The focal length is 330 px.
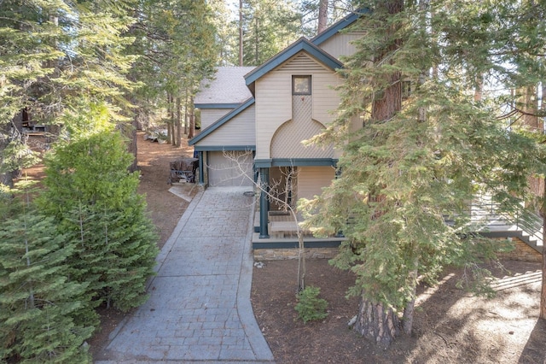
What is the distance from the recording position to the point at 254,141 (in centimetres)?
1630

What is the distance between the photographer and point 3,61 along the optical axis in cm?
732

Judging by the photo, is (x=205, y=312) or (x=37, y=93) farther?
(x=37, y=93)

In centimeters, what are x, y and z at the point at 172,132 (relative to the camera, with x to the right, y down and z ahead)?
(-833, -415, 2762)

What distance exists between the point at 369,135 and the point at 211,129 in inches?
436

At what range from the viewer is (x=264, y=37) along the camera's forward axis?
28.4m

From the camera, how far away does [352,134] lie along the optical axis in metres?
6.24

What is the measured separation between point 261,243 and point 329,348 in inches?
172

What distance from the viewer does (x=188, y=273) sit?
930cm

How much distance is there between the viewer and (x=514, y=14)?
209 inches

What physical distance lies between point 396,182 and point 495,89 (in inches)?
106

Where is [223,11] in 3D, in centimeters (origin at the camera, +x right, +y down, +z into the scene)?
(-410, -1398, 2733)

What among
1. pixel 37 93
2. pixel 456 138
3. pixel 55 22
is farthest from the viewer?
pixel 37 93

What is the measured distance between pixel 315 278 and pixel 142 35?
12.2m

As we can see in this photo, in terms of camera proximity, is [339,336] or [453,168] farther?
[339,336]

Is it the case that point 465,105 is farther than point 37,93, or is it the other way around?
point 37,93

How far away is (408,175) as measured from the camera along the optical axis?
15.1ft

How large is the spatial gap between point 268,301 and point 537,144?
19.9 feet

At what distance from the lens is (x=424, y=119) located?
5.47 meters

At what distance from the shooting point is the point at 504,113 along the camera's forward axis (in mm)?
6496

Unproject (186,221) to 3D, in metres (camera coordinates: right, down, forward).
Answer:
(-3.39, 1.55, 13.02)

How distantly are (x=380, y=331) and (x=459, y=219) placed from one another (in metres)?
2.69

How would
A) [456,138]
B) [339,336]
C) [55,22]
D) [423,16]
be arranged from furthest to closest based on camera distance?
1. [55,22]
2. [339,336]
3. [423,16]
4. [456,138]
